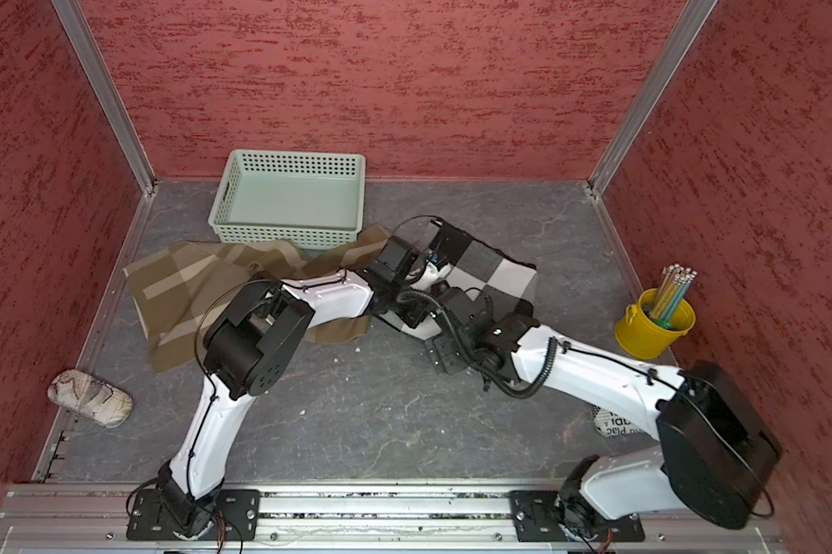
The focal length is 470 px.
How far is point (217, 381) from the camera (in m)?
0.580
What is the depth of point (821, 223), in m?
0.679
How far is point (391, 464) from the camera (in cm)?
81.0
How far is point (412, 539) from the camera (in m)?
0.738
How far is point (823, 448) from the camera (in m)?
0.673
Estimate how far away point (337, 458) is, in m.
0.814
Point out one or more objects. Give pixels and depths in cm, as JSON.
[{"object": "rolled beige patterned cloth", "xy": [107, 403], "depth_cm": 83.8}, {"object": "bundle of coloured pencils", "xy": [675, 280], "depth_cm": 84.7}]
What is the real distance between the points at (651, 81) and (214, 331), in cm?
102.8
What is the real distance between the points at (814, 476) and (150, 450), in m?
1.034
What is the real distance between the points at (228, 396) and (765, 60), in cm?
97.5
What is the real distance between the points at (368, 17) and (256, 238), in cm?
52.3
